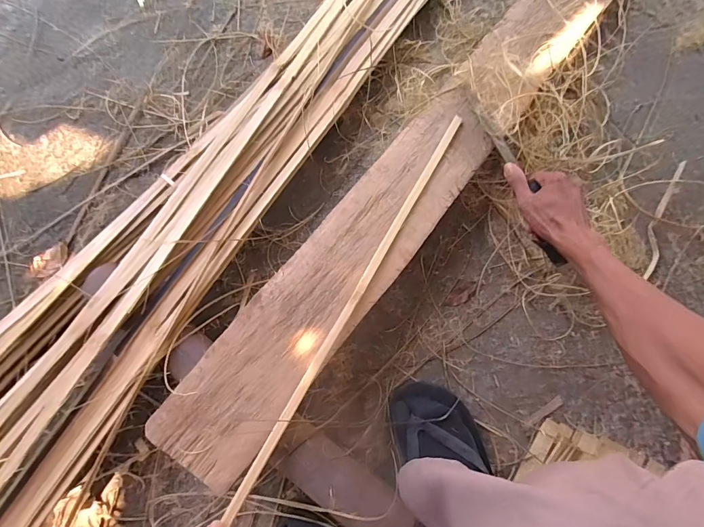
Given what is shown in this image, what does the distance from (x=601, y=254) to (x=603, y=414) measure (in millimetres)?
297

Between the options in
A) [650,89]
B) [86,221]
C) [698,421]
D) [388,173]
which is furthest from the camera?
[650,89]

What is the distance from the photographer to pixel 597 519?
0.462ft

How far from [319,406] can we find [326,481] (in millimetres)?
105

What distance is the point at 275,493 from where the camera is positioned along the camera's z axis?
0.533 metres

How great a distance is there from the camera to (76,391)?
49.4 centimetres

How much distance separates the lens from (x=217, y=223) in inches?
21.54

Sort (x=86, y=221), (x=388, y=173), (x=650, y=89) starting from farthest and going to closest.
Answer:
1. (x=650, y=89)
2. (x=86, y=221)
3. (x=388, y=173)

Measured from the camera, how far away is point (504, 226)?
2.016ft

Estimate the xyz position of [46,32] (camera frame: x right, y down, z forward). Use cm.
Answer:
(-56.6, -42.7, 69.9)

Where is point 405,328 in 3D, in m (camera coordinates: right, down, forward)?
(0.082, 0.100, 0.585)

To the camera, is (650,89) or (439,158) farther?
(650,89)

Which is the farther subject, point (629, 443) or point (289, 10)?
point (289, 10)

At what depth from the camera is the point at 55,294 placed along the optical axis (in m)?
0.544

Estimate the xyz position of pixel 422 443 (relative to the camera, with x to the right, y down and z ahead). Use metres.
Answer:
(0.095, 0.242, 0.507)

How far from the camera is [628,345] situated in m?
0.356

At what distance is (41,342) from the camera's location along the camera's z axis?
0.540m

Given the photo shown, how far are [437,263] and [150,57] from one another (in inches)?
25.16

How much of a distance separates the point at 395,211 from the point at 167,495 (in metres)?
0.507

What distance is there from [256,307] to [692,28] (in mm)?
931

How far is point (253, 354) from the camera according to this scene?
0.465 meters

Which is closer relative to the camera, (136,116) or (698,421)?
(698,421)

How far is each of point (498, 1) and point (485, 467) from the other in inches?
31.56
